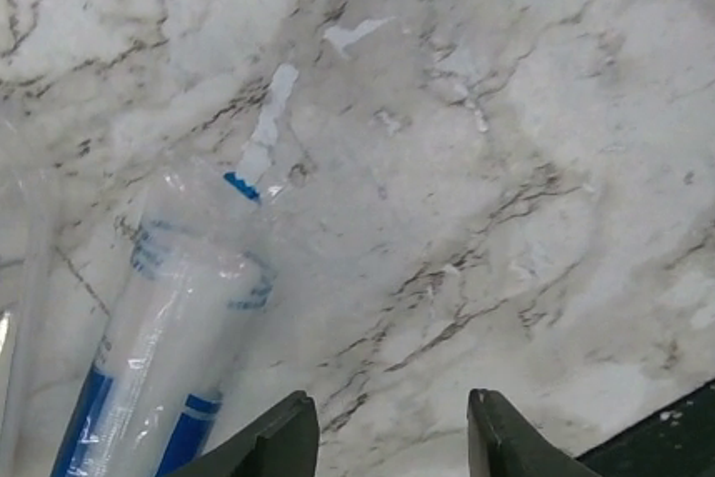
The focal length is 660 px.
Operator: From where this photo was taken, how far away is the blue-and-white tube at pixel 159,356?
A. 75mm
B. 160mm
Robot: B.
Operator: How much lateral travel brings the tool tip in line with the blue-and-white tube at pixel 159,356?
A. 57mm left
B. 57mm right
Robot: A.
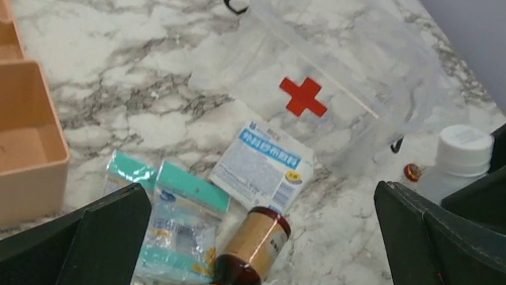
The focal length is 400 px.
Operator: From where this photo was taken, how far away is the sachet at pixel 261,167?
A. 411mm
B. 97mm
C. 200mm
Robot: A.
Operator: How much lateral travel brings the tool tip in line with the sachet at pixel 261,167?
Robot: 12mm left.
